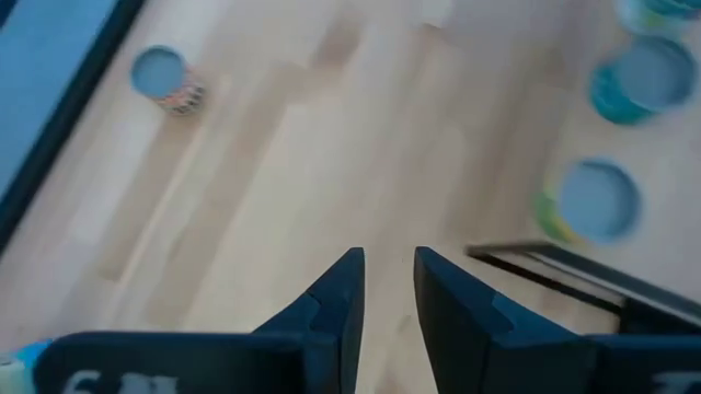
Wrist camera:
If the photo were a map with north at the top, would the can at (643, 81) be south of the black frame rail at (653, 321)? no
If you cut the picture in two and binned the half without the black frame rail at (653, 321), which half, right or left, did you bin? left
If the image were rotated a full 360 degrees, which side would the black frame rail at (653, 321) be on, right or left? right
